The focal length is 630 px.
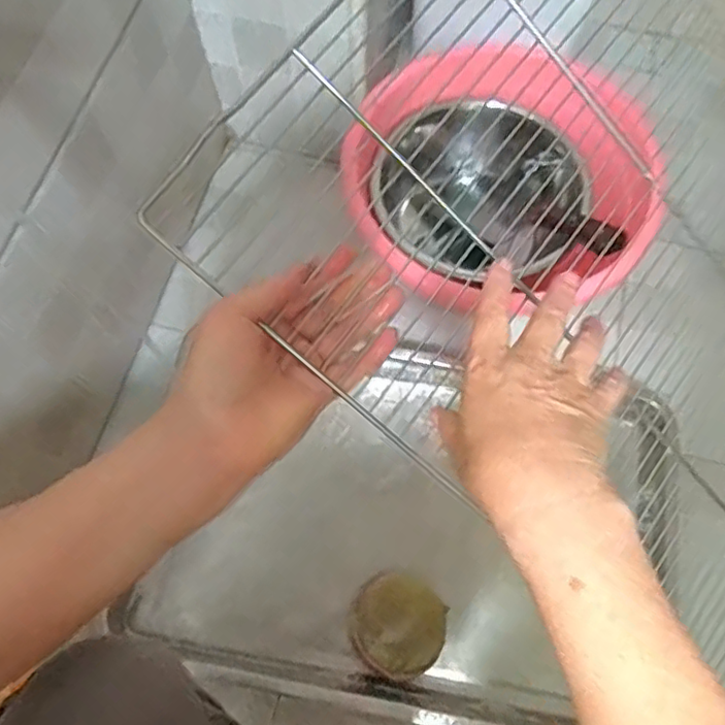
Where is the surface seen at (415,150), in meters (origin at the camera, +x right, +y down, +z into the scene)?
(0.070, -0.281, 0.831)

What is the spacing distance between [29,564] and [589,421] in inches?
10.97

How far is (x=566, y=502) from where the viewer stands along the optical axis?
266mm

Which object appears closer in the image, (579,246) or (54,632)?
(54,632)

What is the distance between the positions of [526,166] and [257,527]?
0.564m

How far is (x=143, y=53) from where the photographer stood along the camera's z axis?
2.191ft

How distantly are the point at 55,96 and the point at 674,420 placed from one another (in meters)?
0.698

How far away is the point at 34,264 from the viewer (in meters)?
0.561

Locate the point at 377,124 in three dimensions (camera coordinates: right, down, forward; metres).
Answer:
(0.019, -0.289, 0.762)

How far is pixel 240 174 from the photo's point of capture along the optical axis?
0.928 metres

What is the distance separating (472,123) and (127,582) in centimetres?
72.5

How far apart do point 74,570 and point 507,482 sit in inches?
8.41

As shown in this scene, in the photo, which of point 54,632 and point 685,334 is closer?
point 54,632

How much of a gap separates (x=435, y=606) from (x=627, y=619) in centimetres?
45.2

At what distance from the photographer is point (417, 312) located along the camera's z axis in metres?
0.742

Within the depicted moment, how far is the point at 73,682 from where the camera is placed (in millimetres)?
345

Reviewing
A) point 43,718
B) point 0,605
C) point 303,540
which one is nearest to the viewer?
point 0,605

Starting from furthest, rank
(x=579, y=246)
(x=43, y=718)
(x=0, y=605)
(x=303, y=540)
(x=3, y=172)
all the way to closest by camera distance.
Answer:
(x=579, y=246) > (x=303, y=540) > (x=3, y=172) > (x=43, y=718) > (x=0, y=605)

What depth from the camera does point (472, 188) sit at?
2.690 ft

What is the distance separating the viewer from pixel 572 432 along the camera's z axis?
29.6cm

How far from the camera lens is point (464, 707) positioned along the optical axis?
64.0 cm

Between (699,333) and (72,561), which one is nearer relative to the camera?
(72,561)

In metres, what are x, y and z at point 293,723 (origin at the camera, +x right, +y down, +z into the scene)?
(-0.070, 0.364, 0.626)
